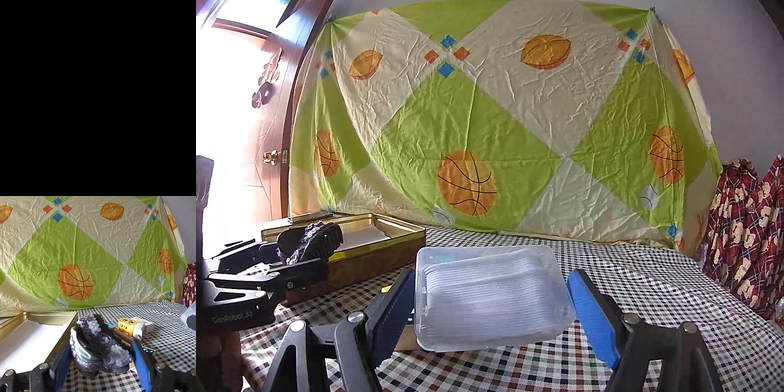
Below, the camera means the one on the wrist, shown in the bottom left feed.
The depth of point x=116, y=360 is 8.6 centimeters.
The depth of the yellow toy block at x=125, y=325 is 31.3 centimeters.
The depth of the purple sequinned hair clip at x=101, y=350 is 9.5 centimeters.
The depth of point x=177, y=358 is 18.4 centimeters.
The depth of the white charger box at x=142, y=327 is 27.4 centimeters.
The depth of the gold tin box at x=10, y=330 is 27.8 centimeters.
